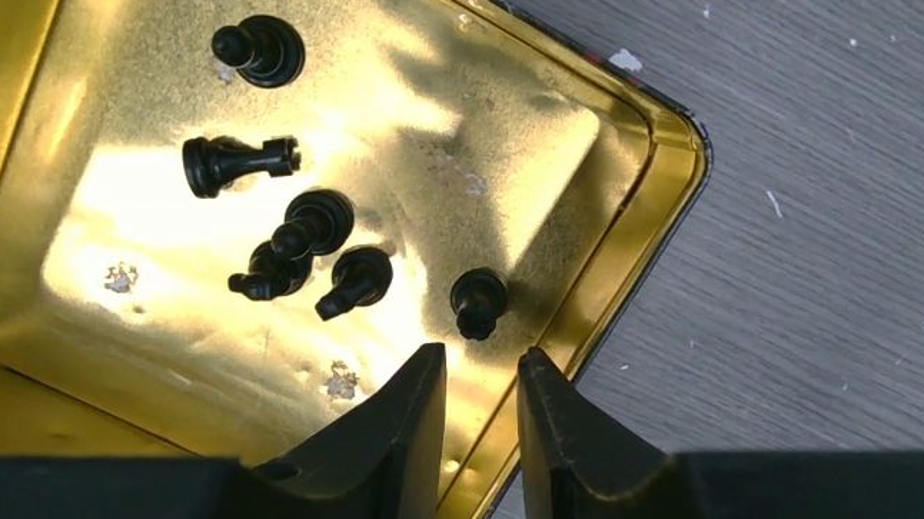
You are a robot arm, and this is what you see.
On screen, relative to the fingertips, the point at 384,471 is lower.
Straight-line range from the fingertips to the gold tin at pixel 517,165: 66 mm.
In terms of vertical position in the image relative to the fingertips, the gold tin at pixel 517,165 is further up.
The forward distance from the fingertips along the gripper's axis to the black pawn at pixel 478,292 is 39 mm.
